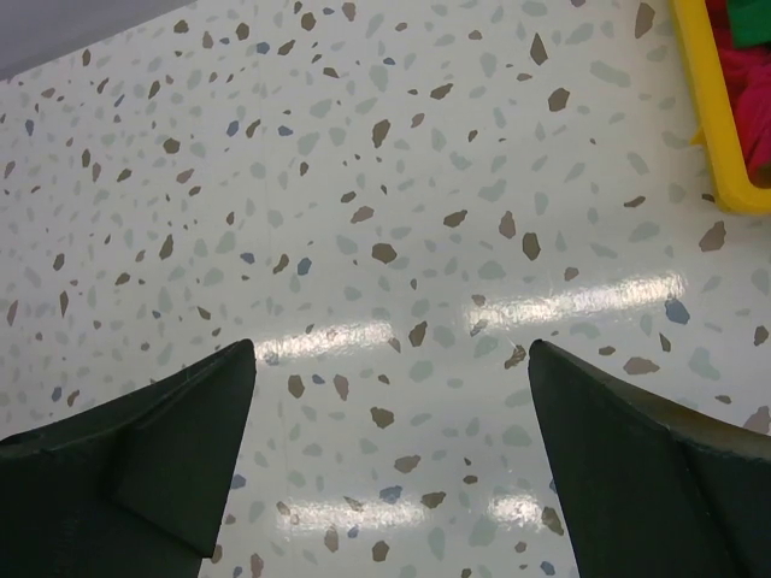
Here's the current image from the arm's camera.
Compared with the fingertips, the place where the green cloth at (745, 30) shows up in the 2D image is higher.
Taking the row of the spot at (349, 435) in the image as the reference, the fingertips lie above it.
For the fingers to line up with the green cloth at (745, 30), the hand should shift 0.195 m to the right.
